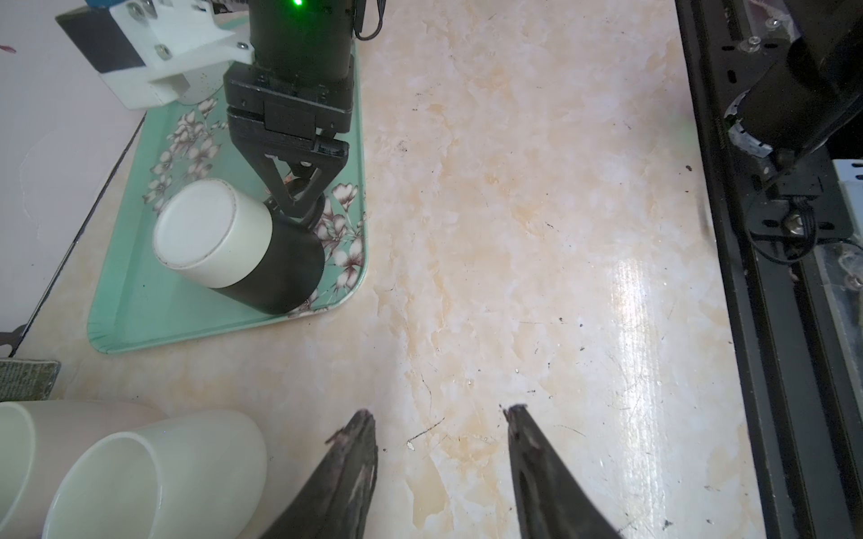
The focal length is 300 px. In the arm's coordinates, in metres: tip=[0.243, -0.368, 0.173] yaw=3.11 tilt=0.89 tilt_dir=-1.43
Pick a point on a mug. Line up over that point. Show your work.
Mug: at (229, 244)
Where the gripper would land: (474, 408)
Gap right in the image ≈ -0.157 m
Gap up in the image ≈ 0.101 m
Image right, in the arm's axes = (cos(yaw), sin(yaw)) = (cos(3.11), sin(3.11)) = (-1.000, 0.032)
Image up, in the arm's axes = (-sin(yaw), cos(yaw)) = (-0.032, -1.000)
Move = gap right × image right + gap up × image up = -0.157 × (-1.000, 0.032) + 0.101 × (-0.032, -1.000) = (0.154, -0.106) m
Goal = tip + move = (0.243, -0.368) + (0.154, -0.106) = (0.397, -0.474) m
Length of the move = √(0.154² + (-0.106)²) = 0.187 m
Lined up already (within 0.02 m)? 0.187 ≥ 0.02, so no
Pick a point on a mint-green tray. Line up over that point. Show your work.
Mint-green tray: at (151, 307)
Where the gripper would land: (474, 408)
Gap right in the image ≈ -0.339 m
Gap up in the image ≈ 0.092 m
Image right, in the arm's axes = (cos(yaw), sin(yaw)) = (cos(3.11), sin(3.11)) = (-1.000, 0.032)
Image up, in the arm's axes = (-sin(yaw), cos(yaw)) = (-0.032, -1.000)
Move = gap right × image right + gap up × image up = -0.339 × (-1.000, 0.032) + 0.092 × (-0.032, -1.000) = (0.336, -0.103) m
Goal = tip + move = (0.243, -0.368) + (0.336, -0.103) = (0.579, -0.471) m
Length of the move = √(0.336² + (-0.103)²) = 0.351 m
Lined up already (within 0.02 m)? 0.351 ≥ 0.02, so no
